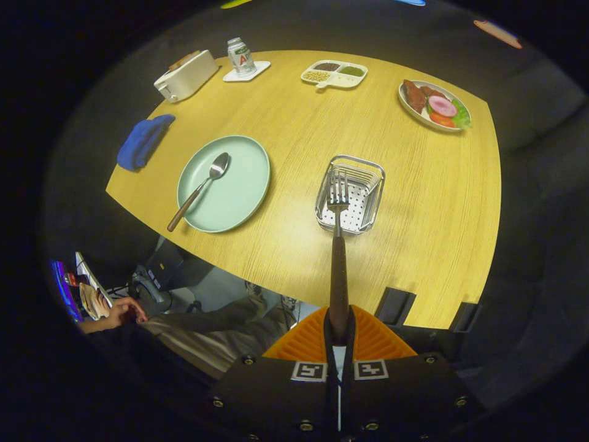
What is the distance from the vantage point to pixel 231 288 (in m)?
1.164

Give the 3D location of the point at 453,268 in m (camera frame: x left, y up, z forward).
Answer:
(-0.275, -0.096, 0.263)

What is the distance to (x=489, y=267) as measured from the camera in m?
0.243

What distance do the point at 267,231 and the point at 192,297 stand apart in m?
1.231

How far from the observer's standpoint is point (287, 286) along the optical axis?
12.43 inches

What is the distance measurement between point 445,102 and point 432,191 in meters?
0.279

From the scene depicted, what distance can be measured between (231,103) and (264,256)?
439mm

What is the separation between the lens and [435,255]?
10.81 inches

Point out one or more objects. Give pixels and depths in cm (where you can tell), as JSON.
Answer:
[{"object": "spoon", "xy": [200, 189], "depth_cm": 35.4}, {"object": "wire cutlery holder", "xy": [367, 169]}, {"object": "table", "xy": [429, 215], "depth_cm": 28.9}, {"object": "white coaster", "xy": [261, 67]}, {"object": "plate", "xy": [238, 196], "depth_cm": 35.2}, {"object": "fork", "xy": [338, 270], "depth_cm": 15.1}]

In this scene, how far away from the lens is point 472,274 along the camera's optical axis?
251 mm

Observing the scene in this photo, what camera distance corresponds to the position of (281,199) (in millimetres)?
341

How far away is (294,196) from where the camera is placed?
0.338 m

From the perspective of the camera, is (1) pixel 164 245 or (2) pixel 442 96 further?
(1) pixel 164 245

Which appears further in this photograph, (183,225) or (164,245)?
(164,245)

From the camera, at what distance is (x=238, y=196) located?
1.157 ft

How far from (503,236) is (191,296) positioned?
1.602 metres

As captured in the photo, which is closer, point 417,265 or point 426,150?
point 417,265

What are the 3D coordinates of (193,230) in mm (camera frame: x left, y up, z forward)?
(204, -19, 367)
